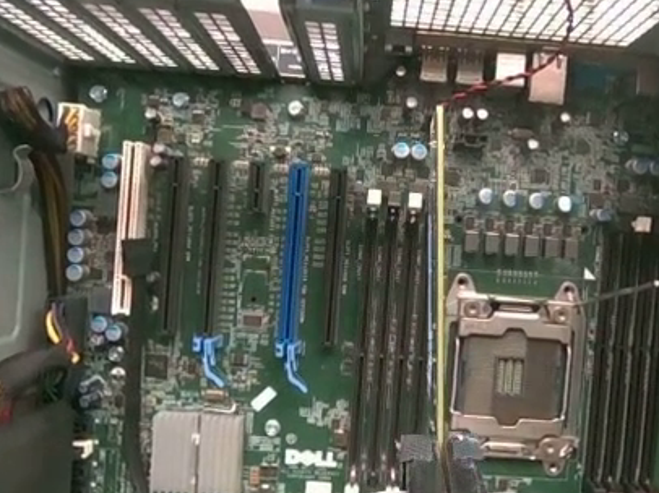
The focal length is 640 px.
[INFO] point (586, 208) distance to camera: 32.4 centimeters
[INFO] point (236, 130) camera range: 33.7 centimeters
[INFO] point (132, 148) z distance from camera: 32.6 centimeters
